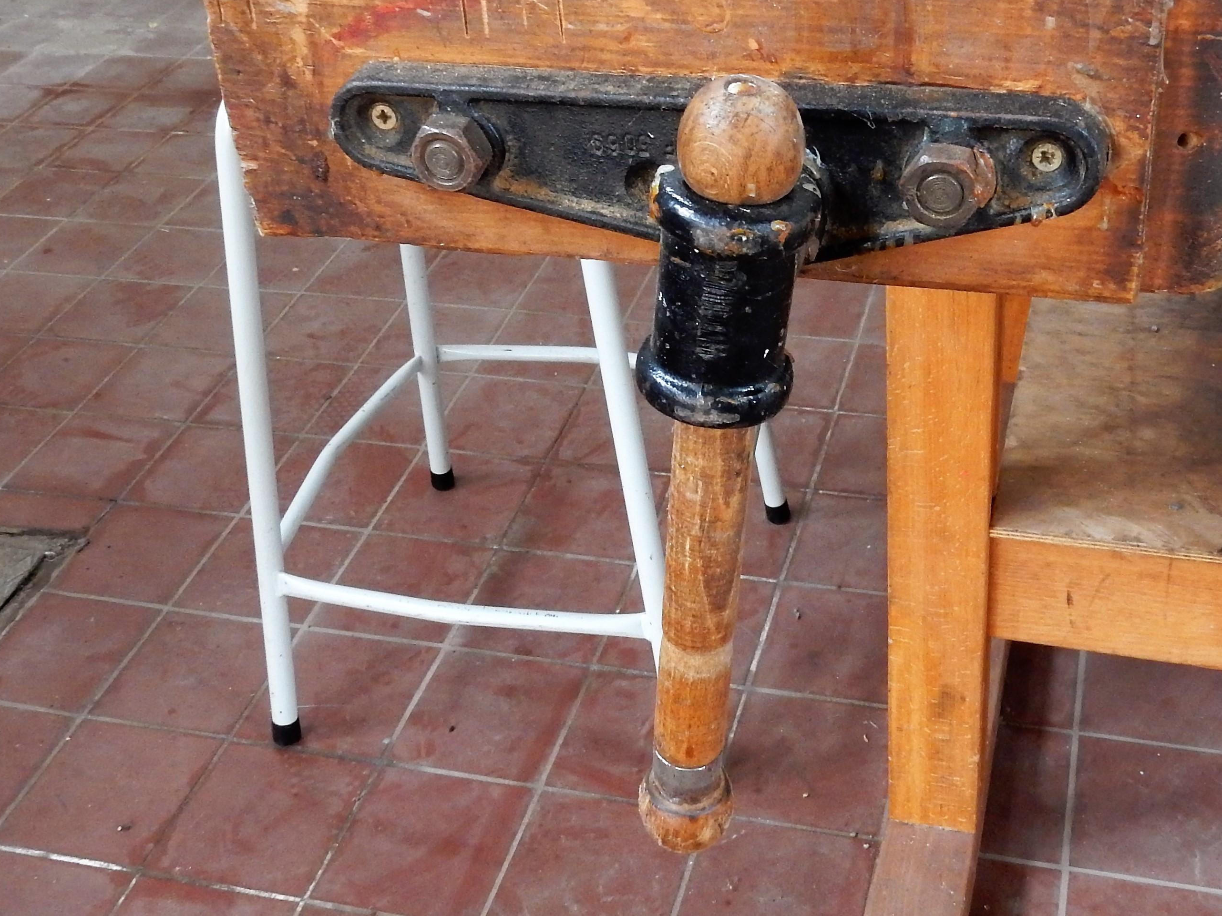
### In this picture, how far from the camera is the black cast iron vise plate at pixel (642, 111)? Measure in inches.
That's 28.0 inches.

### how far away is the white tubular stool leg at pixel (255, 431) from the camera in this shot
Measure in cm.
It's about 126.8 centimeters away.

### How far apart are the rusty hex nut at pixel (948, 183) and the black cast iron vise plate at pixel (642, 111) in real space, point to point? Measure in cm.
~10.3 centimeters

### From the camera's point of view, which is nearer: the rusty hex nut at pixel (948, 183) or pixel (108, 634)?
That's the rusty hex nut at pixel (948, 183).

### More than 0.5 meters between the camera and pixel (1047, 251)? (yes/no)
yes

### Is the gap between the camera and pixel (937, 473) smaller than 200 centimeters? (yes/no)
yes

